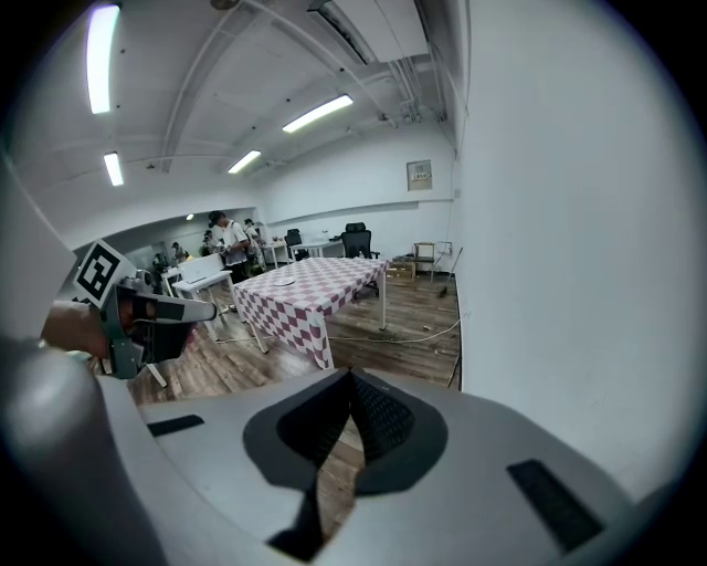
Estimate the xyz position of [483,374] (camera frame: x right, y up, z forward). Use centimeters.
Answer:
(65.1, -42.5, 64.5)

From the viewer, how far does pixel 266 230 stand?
16.768 feet

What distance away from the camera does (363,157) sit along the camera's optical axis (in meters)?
2.946

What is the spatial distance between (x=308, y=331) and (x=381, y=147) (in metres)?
3.643

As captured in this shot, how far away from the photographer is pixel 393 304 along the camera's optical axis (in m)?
2.283

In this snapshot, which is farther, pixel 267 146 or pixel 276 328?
pixel 267 146

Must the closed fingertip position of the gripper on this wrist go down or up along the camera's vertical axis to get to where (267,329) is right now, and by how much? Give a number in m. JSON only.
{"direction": "down", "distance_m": 0.262}

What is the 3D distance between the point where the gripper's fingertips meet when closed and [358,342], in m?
1.602

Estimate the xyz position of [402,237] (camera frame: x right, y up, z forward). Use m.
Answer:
(1.049, 1.042, 3.262)

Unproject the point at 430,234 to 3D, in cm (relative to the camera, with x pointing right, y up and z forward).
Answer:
(152.5, 102.8, 298.0)

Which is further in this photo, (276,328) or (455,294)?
(455,294)

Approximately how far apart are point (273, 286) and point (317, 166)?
373.2 cm

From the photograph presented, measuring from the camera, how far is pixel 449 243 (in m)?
2.830

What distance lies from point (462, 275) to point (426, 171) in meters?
2.077

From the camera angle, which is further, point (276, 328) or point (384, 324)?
point (384, 324)

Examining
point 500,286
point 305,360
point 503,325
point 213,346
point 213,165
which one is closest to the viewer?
point 503,325

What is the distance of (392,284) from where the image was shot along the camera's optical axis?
2941mm

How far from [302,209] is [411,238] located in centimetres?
289.4

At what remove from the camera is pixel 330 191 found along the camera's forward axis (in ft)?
11.705

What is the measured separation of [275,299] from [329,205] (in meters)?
3.452

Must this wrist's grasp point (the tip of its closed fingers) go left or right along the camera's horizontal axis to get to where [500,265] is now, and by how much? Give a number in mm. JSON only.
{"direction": "right", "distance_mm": 744}

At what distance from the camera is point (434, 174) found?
251.6 centimetres

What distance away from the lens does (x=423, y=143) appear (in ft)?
7.755

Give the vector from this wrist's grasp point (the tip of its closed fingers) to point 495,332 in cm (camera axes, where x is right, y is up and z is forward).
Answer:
(68.5, -15.5, 52.5)

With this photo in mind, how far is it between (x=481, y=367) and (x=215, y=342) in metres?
2.627

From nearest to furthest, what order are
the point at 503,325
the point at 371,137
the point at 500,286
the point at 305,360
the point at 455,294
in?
the point at 503,325 < the point at 500,286 < the point at 305,360 < the point at 455,294 < the point at 371,137

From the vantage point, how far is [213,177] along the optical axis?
11.077ft
